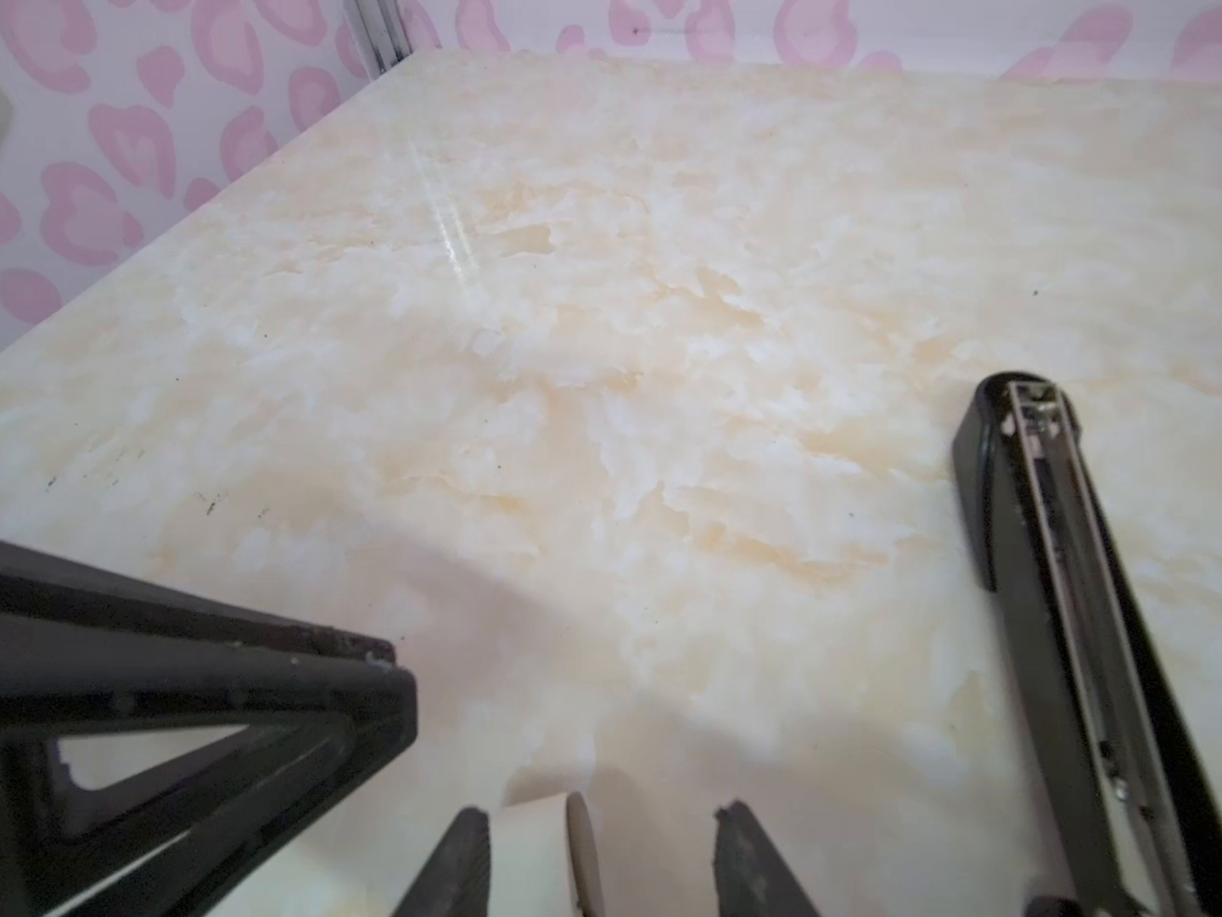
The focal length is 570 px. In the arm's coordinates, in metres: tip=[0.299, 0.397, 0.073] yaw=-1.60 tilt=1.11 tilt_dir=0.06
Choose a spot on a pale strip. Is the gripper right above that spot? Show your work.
Pale strip: at (532, 882)
Going straight down, the gripper lands at: (637, 880)
Gap right in the image ≈ -0.019 m
Gap up in the image ≈ -0.003 m
Image right, in the arm's axes = (cos(yaw), sin(yaw)) = (cos(-1.60), sin(-1.60)) = (-0.029, -1.000)
Image up, in the arm's axes = (-sin(yaw), cos(yaw)) = (1.000, -0.029)
Move = gap right × image right + gap up × image up = -0.019 × (-0.029, -1.000) + (-0.003) × (1.000, -0.029) = (-0.002, 0.019) m
New position = tip + move = (0.299, 0.397) + (-0.002, 0.019) = (0.297, 0.416) m
Distance to move = √((-0.002)² + 0.019²) = 0.019 m
Lined up (within 0.02 m)? 0.019 < 0.02, so yes
